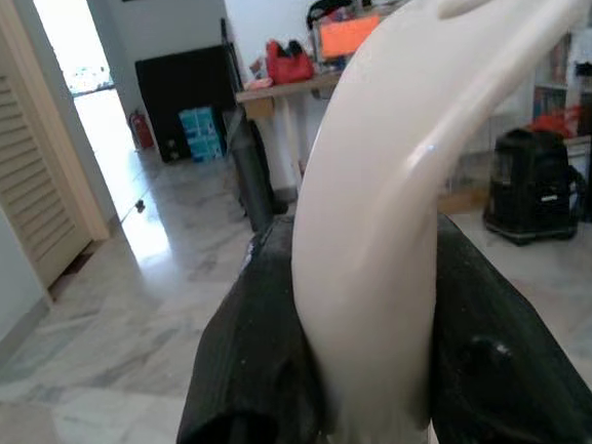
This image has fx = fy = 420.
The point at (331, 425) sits 0.07 metres from the camera.
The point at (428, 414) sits 0.07 metres from the camera.
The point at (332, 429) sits 0.07 metres from the camera.
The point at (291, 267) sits 0.07 metres from the camera.
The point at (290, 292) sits 0.07 metres from the camera.
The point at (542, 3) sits 0.08 metres from the camera.
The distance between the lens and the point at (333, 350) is 0.06 metres.
